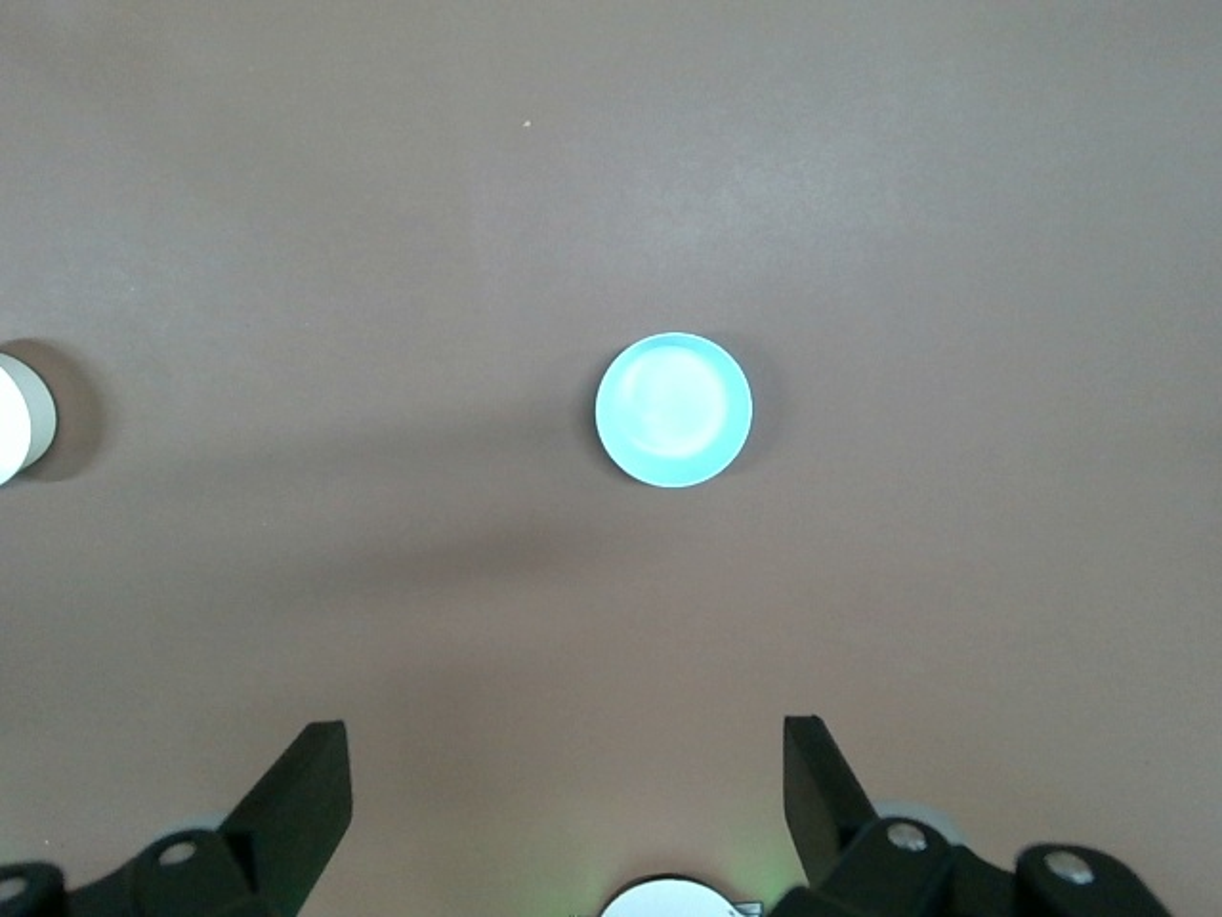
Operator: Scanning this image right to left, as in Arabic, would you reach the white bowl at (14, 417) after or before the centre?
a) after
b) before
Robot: a
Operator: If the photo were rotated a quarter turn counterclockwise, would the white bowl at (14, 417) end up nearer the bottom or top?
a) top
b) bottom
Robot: b
